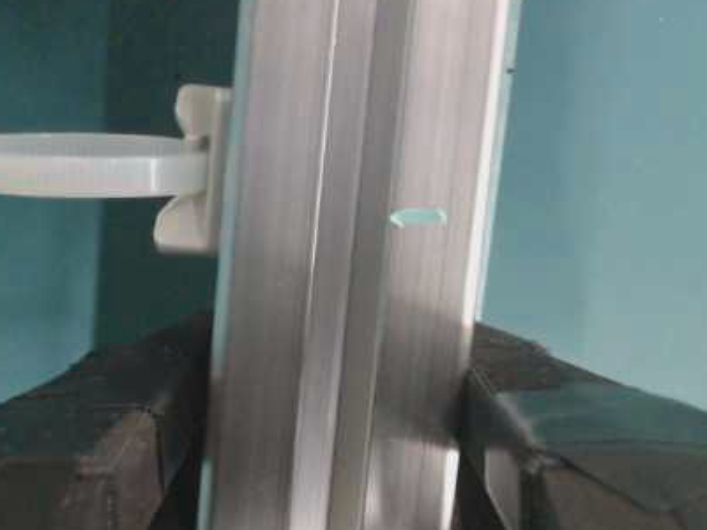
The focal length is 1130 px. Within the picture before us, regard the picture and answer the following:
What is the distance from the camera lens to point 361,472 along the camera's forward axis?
125 mm

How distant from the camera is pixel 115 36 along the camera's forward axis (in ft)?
0.568

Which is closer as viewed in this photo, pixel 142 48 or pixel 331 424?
pixel 331 424

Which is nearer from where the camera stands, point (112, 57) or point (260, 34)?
point (260, 34)

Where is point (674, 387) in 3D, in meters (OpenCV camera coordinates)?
(0.053, 0.020, 0.187)

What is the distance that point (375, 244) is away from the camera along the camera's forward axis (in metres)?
0.122

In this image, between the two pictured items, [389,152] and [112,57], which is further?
[112,57]

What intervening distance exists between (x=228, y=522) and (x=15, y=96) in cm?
8.3

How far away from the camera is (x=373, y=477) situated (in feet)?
0.409

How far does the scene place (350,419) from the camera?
0.406 feet

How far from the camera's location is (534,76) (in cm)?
17.9

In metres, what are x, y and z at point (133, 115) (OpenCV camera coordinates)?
(-0.034, -0.023, 0.174)

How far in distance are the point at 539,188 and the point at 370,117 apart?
0.219 feet

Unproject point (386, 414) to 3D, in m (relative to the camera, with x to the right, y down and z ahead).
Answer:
(0.004, 0.016, 0.124)

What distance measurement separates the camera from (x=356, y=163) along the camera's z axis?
12.1 centimetres

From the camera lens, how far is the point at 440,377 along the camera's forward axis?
0.124 meters

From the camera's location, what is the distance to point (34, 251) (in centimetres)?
17.7

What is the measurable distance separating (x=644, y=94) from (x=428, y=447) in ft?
0.270
